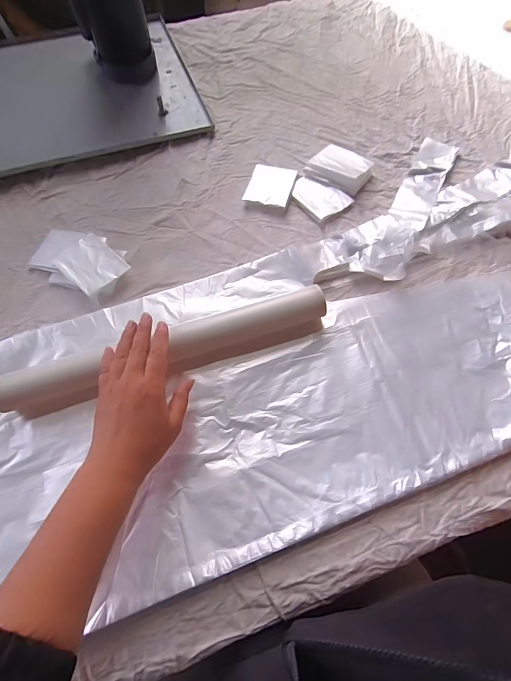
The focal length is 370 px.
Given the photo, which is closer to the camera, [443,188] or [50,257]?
[50,257]

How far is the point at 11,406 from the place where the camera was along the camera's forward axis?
15.07 inches

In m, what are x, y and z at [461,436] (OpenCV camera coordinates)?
(0.214, 0.100, 0.385)

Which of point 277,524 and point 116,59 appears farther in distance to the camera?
point 116,59

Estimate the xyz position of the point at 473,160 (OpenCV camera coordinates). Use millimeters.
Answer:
(330, -273, 561)

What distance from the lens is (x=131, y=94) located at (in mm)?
629

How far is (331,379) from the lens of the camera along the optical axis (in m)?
0.415

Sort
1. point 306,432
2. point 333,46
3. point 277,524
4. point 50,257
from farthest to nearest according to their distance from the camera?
point 333,46
point 50,257
point 306,432
point 277,524

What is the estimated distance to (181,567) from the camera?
337mm

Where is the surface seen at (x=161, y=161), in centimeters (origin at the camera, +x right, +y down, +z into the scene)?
(-14.3, -27.2, 56.3)

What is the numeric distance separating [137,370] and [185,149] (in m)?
0.397

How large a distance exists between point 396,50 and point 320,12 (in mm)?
184

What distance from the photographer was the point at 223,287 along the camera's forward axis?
0.461 metres

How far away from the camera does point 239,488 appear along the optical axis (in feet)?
1.203

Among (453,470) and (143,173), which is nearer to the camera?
(453,470)

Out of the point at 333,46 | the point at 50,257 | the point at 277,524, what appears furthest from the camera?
the point at 333,46

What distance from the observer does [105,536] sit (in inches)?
11.20

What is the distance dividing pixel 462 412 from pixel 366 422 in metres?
0.104

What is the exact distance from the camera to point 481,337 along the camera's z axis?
43.3 centimetres

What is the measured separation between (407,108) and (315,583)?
2.287 feet

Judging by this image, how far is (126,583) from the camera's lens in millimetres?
331

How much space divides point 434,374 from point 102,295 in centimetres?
40.6

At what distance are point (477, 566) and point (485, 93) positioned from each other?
80.0 centimetres
